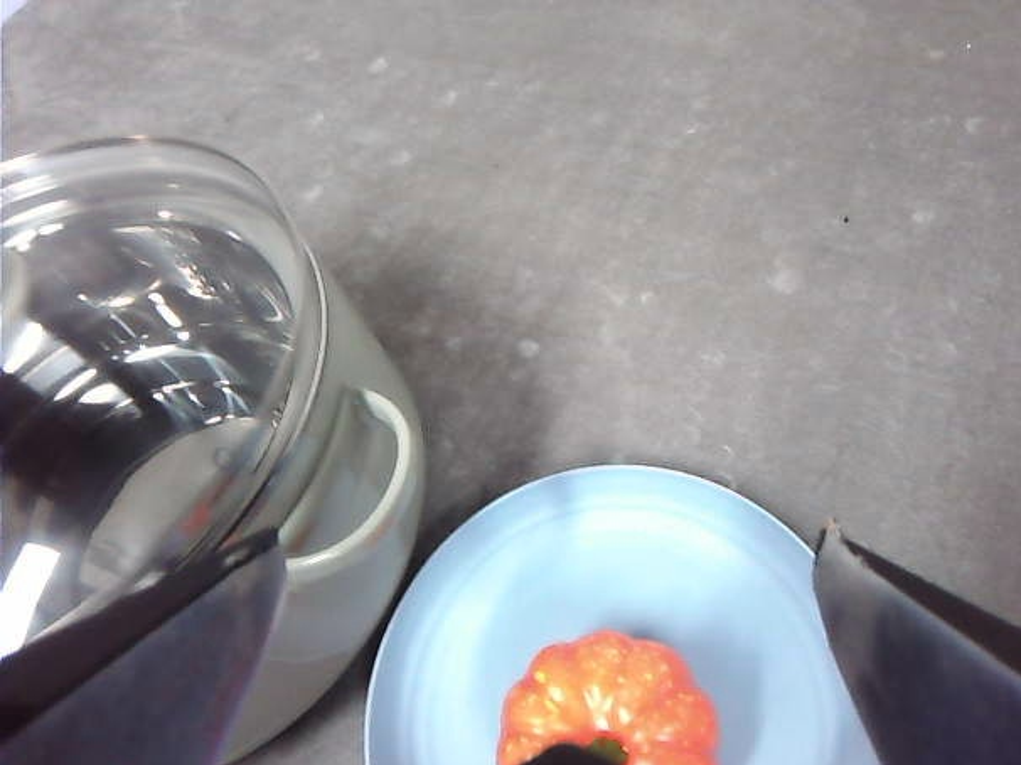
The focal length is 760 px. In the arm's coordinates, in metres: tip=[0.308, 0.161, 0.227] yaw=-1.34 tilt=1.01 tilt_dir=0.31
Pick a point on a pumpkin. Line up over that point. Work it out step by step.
Pumpkin: at (610, 700)
Spot straight below the gripper: (606, 746)
Offset right in the picture ~ 0.001 m
Offset up in the picture ~ 0.015 m
Picture right, in the arm's axes = (cos(yaw), sin(yaw)) = (cos(-1.34), sin(-1.34)) = (0.229, -0.973)
Picture up, in the arm's axes = (-sin(yaw), cos(yaw)) = (0.973, 0.229)
Move = offset right * picture right + offset up * picture up = 0.001 * (0.229, -0.973) + 0.015 * (0.973, 0.229) = (0.015, 0.002) m
Goal = tip + move = (0.308, 0.161) + (0.015, 0.002) = (0.323, 0.163) m
Length of the move = sqrt(0.015**2 + 0.002**2) = 0.015 m
Lined up to begin with (within 0.02 m)? 0.015 < 0.02, so yes
